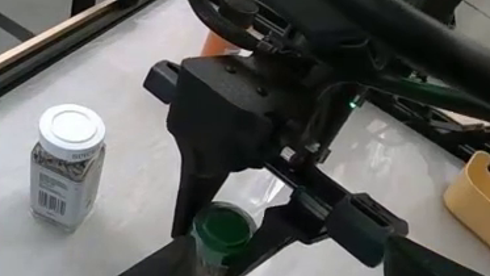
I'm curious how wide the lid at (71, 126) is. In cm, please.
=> 4.2 centimetres
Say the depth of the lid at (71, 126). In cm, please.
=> 30.3 centimetres
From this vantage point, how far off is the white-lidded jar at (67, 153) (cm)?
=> 29.4 centimetres
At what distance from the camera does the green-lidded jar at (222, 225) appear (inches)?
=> 10.7 inches
